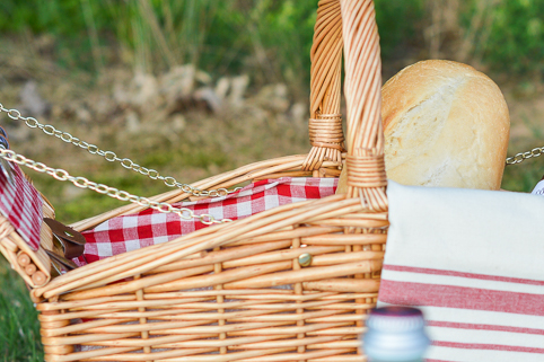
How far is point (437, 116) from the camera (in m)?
2.12
